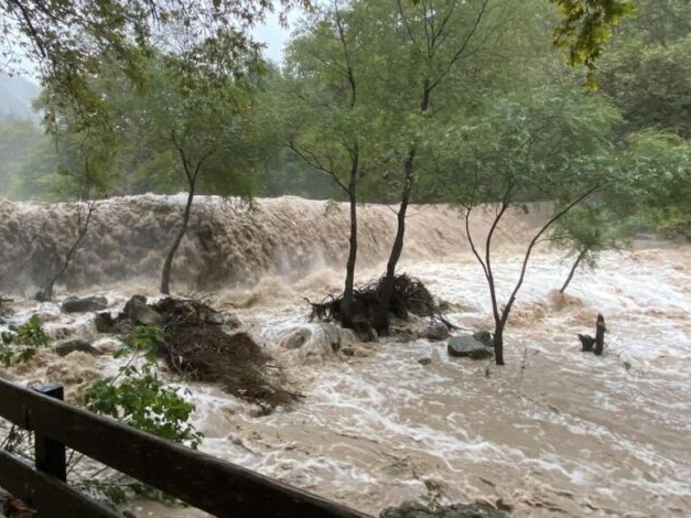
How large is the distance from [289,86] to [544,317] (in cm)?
835

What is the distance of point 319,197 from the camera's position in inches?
1150

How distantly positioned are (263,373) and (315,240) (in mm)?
9433

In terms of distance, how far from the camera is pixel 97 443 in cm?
188

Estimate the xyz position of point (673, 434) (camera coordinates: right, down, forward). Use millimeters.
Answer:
(4311, 2310, 7492)

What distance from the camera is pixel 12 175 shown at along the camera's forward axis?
3850cm

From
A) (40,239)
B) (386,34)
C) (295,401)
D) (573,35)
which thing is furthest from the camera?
(40,239)

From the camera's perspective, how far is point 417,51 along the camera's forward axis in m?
10.2

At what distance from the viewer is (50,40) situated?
5433 millimetres

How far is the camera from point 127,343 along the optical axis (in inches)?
312

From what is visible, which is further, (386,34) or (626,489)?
(386,34)

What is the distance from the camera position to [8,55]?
19.3ft

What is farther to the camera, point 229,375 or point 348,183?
point 348,183

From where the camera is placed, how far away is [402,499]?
5.16m

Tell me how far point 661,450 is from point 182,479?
279 inches

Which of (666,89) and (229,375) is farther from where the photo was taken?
(666,89)

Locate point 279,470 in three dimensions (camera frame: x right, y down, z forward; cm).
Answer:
(-65, 206, 546)

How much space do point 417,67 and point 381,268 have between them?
9201 millimetres

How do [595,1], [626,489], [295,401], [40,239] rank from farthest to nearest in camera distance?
[40,239] > [295,401] > [626,489] > [595,1]

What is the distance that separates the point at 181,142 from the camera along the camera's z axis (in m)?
12.2

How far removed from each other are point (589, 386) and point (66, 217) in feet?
40.2

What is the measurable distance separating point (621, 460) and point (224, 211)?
11.7 m

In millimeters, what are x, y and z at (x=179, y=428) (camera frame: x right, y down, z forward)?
(-1230, 1249, 4103)
